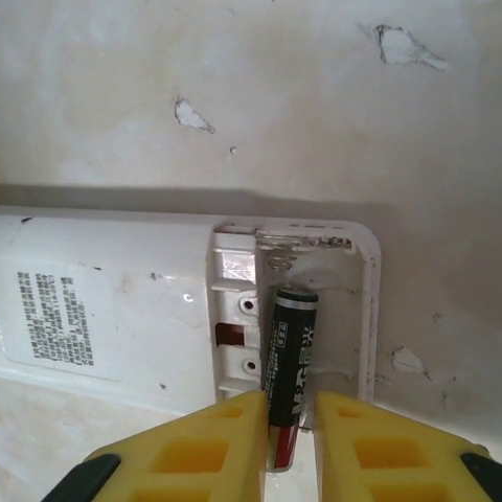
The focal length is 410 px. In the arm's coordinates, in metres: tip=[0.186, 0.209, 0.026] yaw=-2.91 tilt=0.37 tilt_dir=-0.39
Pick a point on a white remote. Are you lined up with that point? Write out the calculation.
White remote: at (100, 303)
Going straight down, the gripper lands at: (294, 406)
Offset right in the picture ≈ -0.050 m
Offset up in the picture ≈ 0.021 m
Picture right, in the arm's axes = (cos(yaw), sin(yaw)) = (cos(-2.91), sin(-2.91)) = (-0.973, -0.230)
Picture up, in the arm's axes = (-sin(yaw), cos(yaw)) = (0.230, -0.973)
Move = offset right · picture right + offset up · picture up = -0.050 · (-0.973, -0.230) + 0.021 · (0.230, -0.973) = (0.053, -0.009) m
Goal = tip + move = (0.186, 0.209) + (0.053, -0.009) = (0.239, 0.200) m
Length of the move = √(0.053² + (-0.009)²) = 0.054 m
Lined up (within 0.02 m)? 0.054 ≥ 0.02, so no
